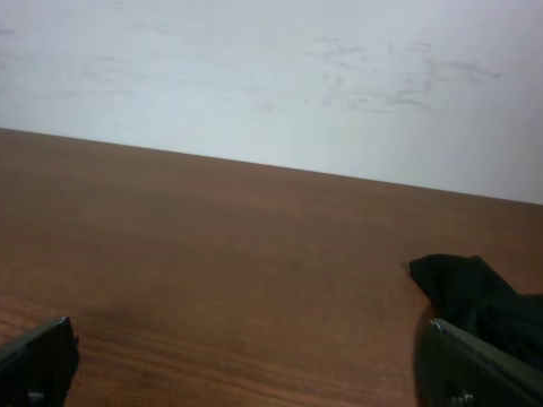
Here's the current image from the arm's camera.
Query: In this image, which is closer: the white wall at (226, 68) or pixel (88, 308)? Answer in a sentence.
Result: Comparing the white wall at (226, 68) with pixel (88, 308), the nearer to the camera is pixel (88, 308).
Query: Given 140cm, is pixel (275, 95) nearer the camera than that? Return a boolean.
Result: true
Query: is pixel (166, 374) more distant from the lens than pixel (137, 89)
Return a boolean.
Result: false
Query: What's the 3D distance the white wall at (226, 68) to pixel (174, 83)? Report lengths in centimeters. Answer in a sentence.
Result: The Euclidean distance from the white wall at (226, 68) to pixel (174, 83) measures 9.0cm.
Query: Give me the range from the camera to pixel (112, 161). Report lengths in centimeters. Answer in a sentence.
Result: Looking through the camera, pixel (112, 161) is about 58.3cm away.
